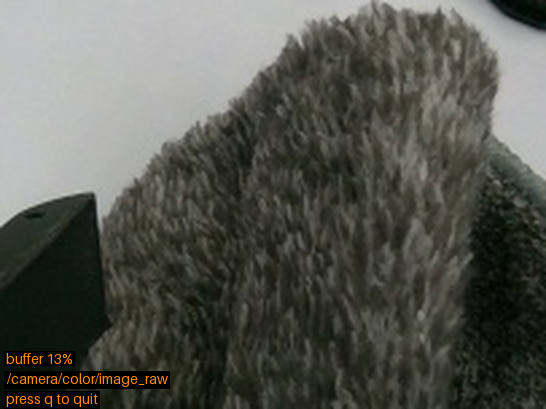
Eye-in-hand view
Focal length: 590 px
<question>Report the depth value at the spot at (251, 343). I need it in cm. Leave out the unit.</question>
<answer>9.5</answer>
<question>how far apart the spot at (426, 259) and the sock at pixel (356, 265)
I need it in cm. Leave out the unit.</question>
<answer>1.0</answer>
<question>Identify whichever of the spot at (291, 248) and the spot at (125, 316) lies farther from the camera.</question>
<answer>spot at (125, 316)</answer>
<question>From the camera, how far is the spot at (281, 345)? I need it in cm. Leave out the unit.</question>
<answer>8.8</answer>
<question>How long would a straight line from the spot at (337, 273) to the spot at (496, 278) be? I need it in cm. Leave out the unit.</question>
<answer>6.0</answer>
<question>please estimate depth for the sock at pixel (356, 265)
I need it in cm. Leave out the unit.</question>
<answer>8.2</answer>
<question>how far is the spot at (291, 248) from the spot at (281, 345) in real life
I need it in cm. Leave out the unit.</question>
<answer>1.5</answer>
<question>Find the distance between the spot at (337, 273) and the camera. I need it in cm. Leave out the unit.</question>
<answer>8.2</answer>
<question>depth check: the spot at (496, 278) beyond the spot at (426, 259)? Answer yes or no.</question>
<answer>Yes</answer>
